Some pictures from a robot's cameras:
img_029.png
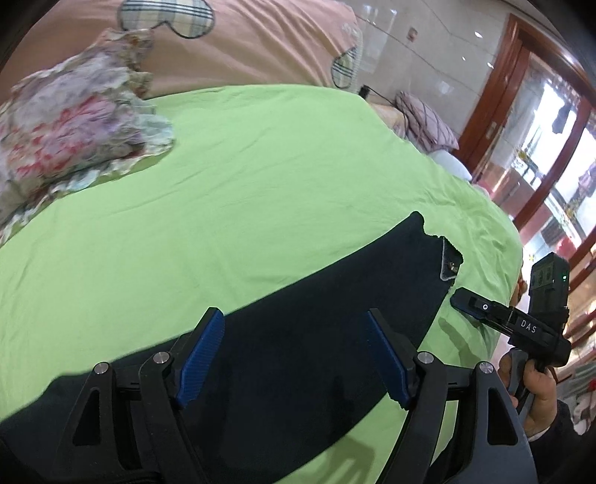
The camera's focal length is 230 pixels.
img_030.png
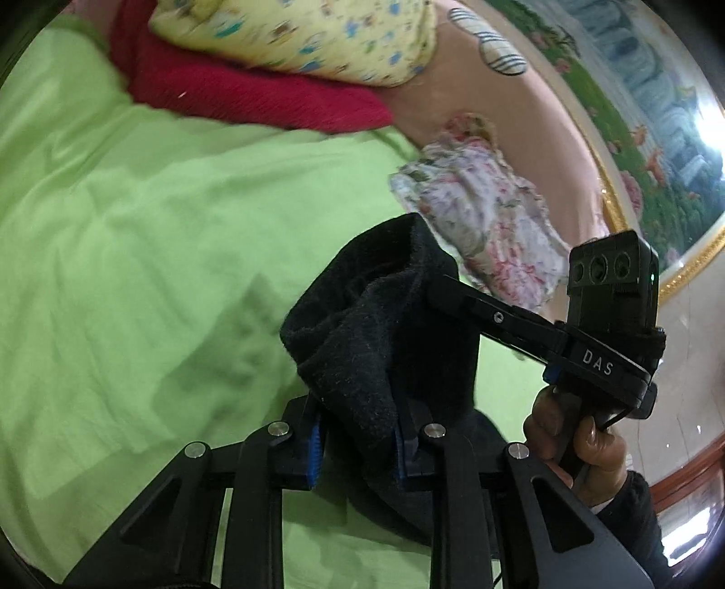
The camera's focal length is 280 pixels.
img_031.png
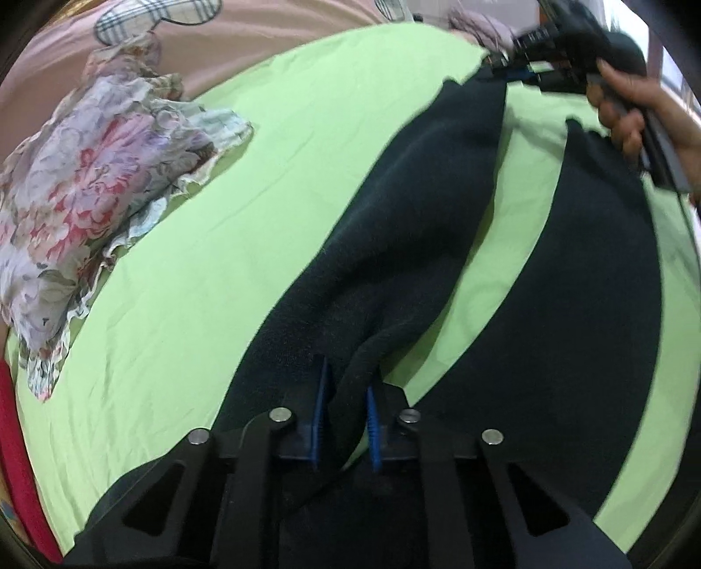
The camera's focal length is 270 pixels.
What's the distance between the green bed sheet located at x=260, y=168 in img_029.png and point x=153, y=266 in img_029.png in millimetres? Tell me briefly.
Looks like 215 millimetres.
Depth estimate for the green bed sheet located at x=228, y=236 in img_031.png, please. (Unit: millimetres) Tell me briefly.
Approximately 203 millimetres.
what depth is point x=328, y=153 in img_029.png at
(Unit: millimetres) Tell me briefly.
408 millimetres, roughly.
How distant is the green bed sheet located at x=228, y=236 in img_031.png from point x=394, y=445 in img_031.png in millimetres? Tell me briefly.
My estimate is 196 millimetres.
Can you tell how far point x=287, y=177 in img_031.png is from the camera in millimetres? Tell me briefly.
About 223 millimetres.
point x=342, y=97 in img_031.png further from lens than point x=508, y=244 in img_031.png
yes
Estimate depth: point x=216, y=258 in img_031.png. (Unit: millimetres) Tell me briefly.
It's roughly 194 millimetres from the lens.
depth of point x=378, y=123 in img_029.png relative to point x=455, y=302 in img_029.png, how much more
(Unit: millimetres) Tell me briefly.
Estimated 346 millimetres.
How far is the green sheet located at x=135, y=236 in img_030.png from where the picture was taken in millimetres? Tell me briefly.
It's 118 millimetres away.
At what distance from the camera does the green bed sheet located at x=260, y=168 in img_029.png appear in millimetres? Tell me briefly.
Around 336 millimetres.
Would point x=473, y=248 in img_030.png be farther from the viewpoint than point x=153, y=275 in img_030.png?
yes
